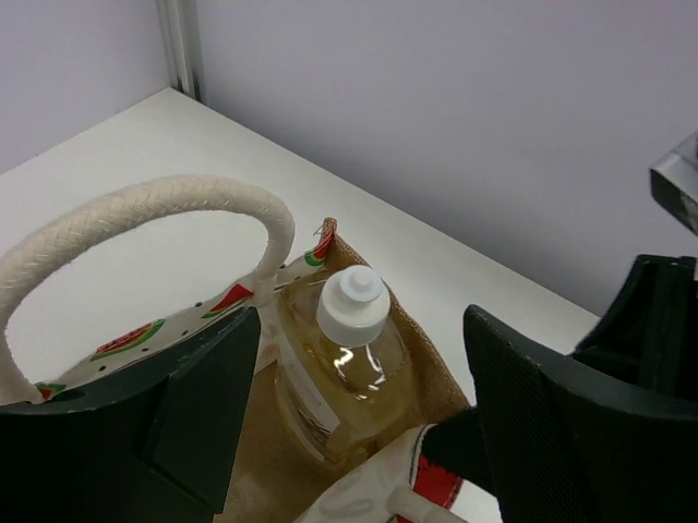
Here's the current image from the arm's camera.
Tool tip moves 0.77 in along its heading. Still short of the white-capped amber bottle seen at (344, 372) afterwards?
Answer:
No.
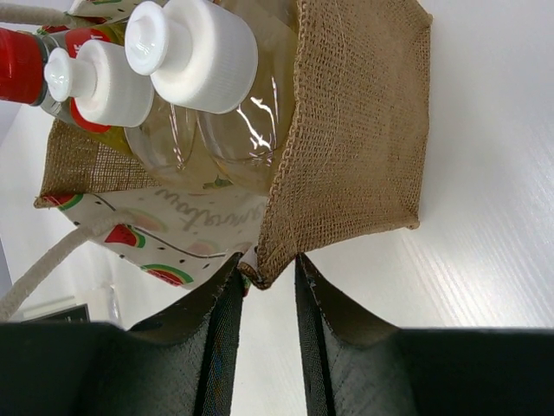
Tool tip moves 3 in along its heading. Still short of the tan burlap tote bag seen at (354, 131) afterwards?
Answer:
No.
